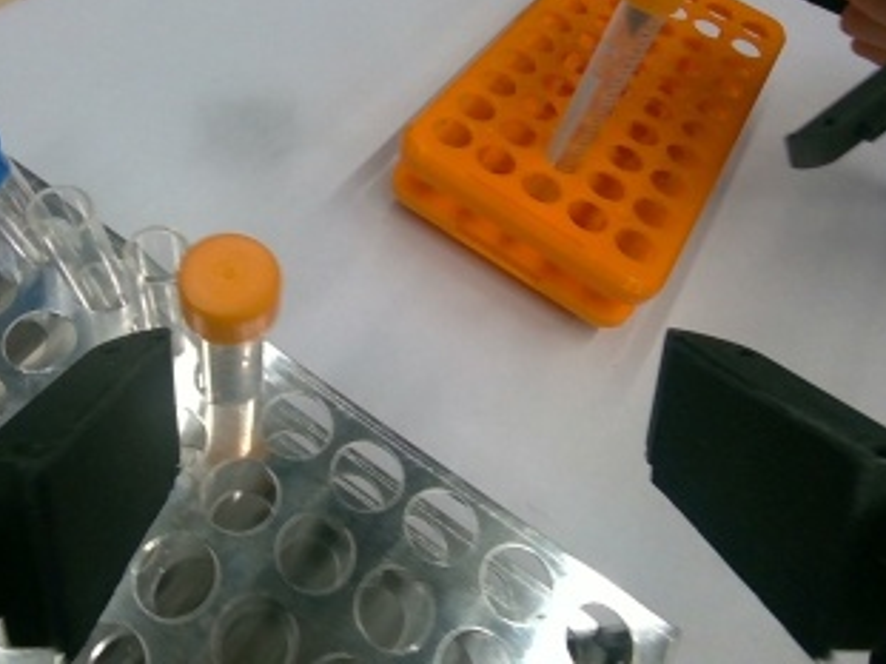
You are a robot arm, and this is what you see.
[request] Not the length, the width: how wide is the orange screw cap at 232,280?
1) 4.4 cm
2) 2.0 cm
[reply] 2
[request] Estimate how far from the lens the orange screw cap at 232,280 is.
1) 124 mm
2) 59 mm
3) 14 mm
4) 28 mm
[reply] 1
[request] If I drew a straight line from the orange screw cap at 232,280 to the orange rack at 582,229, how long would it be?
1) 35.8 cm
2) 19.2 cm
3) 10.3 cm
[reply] 2
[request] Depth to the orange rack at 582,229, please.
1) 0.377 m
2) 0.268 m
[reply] 2
